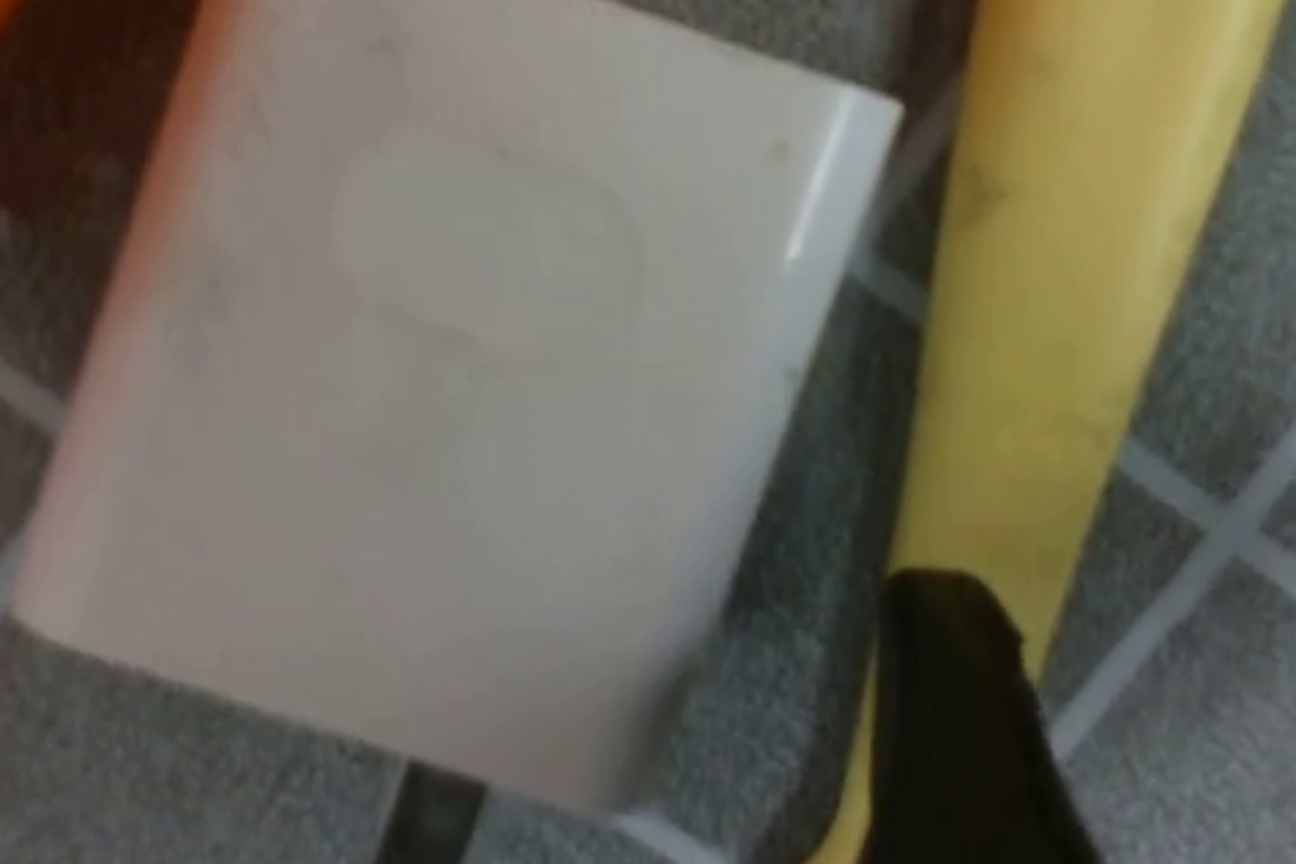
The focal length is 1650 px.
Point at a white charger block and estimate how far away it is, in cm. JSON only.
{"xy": [463, 340], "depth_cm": 10.4}
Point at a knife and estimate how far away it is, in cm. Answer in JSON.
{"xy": [1092, 149], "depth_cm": 12.1}
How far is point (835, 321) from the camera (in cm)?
13.2
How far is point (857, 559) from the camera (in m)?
0.13
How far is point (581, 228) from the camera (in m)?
0.10
